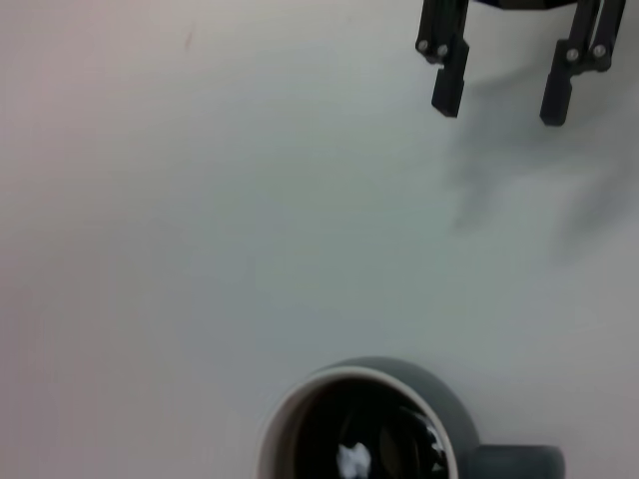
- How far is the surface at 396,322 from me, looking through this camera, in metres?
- Approx. 0.323 metres.
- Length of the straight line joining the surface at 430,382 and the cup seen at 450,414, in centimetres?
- Approx. 1.8 centimetres.
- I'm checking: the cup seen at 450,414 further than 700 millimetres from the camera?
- No.
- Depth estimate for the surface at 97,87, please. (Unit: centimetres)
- Approx. 42.0 centimetres.
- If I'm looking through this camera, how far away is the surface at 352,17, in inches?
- Approx. 14.7 inches.
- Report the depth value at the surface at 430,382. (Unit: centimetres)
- Approx. 30.8 centimetres.
